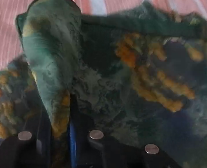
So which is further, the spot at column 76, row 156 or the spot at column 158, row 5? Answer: The spot at column 158, row 5
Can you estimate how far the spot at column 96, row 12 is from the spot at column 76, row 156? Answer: 0.262 m
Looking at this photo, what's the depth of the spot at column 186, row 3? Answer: 0.393 m
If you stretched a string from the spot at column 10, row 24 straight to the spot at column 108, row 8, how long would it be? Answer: 0.170 m
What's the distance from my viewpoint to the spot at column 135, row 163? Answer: 0.075 m
